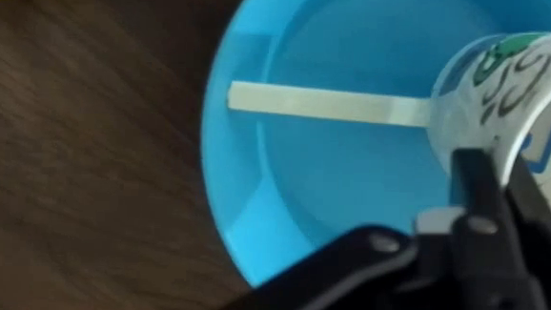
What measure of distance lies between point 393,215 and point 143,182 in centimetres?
11.3

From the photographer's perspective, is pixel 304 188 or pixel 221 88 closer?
pixel 221 88

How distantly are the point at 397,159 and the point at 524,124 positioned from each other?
0.551ft

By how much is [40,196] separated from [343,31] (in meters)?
0.14

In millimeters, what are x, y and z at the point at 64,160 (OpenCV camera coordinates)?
(-87, 2, 305)

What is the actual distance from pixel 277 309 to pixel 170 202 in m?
0.21

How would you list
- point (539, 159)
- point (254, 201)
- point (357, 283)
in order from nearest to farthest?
1. point (357, 283)
2. point (539, 159)
3. point (254, 201)

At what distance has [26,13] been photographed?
291 millimetres

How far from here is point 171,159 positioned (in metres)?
0.31

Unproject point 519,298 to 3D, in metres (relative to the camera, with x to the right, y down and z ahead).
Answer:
(0.034, 0.020, 0.096)

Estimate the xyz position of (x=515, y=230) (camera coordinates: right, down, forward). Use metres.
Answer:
(0.046, 0.015, 0.131)

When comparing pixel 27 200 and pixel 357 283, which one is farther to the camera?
pixel 27 200

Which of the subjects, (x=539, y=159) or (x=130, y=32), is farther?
(x=130, y=32)

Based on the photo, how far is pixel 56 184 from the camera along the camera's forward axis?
1.006 ft

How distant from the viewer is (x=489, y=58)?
20.9 centimetres

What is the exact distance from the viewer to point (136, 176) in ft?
1.02

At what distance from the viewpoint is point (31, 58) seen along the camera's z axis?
295mm

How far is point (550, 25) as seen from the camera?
276 millimetres

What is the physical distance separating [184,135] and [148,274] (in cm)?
6.4

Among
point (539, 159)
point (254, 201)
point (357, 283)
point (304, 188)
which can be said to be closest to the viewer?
point (357, 283)

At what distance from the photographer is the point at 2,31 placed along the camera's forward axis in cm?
29.1

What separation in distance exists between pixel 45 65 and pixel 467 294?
238 millimetres

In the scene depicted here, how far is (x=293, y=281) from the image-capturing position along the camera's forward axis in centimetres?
11.0
